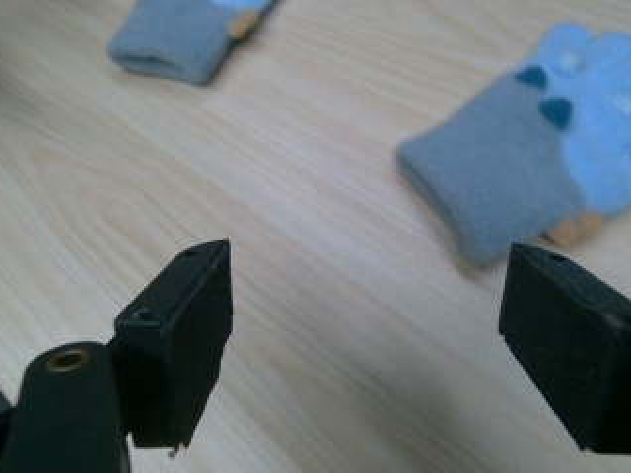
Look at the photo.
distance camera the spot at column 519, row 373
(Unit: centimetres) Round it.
13 centimetres
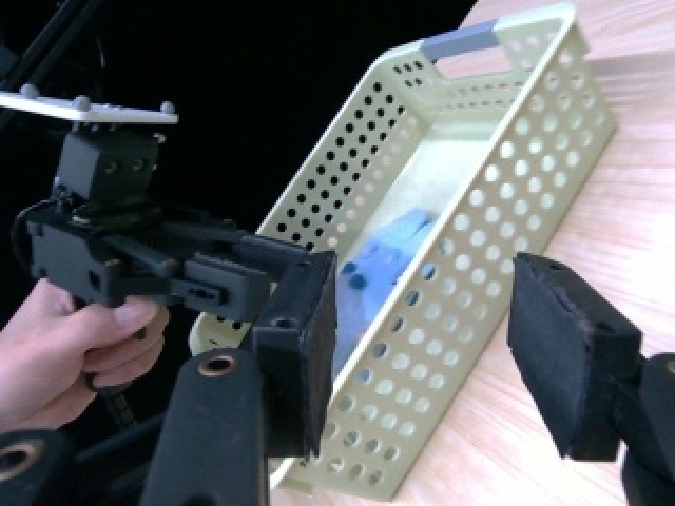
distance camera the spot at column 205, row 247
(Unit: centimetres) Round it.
27 centimetres
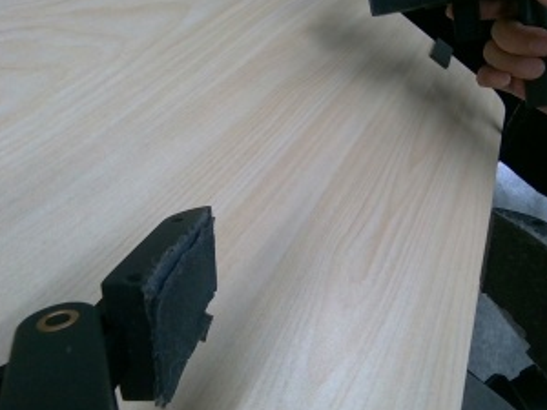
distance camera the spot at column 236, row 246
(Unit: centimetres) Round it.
17 centimetres
